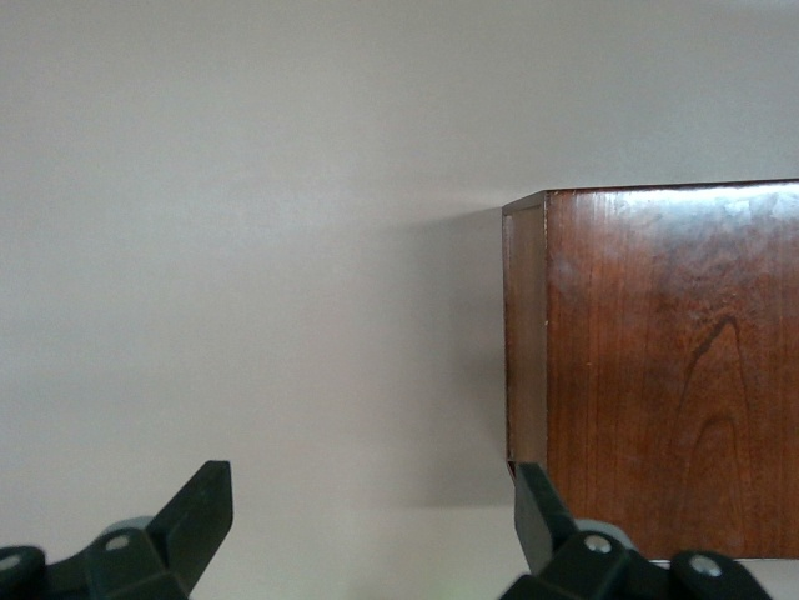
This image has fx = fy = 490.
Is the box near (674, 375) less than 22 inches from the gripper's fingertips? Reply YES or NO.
YES

